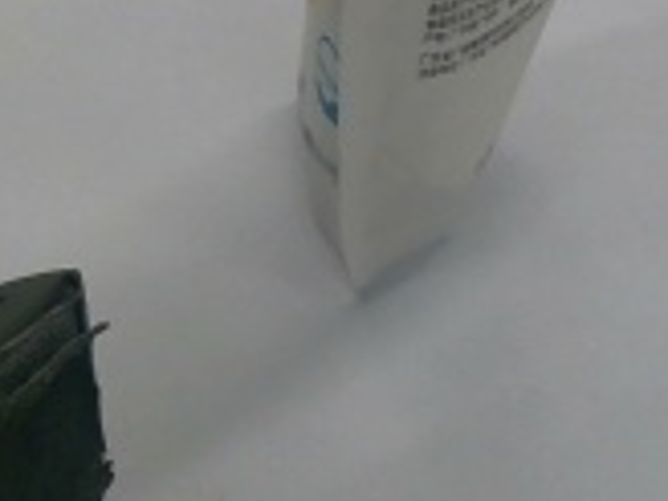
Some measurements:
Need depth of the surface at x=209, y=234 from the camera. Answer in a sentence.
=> The distance from the camera to the surface at x=209, y=234 is 21.3 cm.
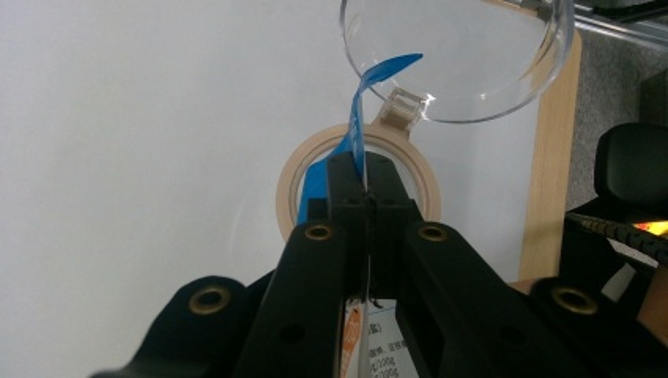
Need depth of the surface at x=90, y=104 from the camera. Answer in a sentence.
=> The distance from the camera to the surface at x=90, y=104 is 25.7 cm.
